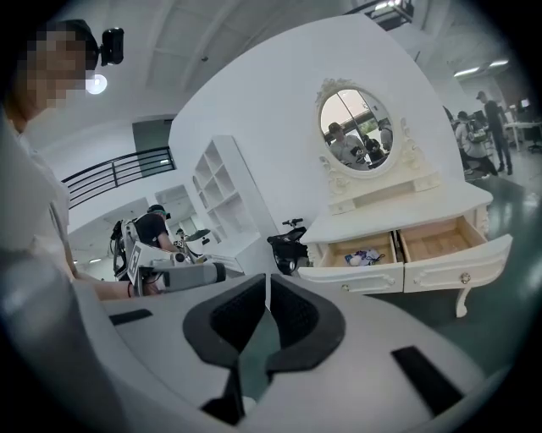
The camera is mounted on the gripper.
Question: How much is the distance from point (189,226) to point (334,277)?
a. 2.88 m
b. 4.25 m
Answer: b

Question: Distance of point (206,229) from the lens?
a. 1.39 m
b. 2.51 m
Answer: b

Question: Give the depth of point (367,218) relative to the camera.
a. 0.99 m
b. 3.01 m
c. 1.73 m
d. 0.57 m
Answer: d

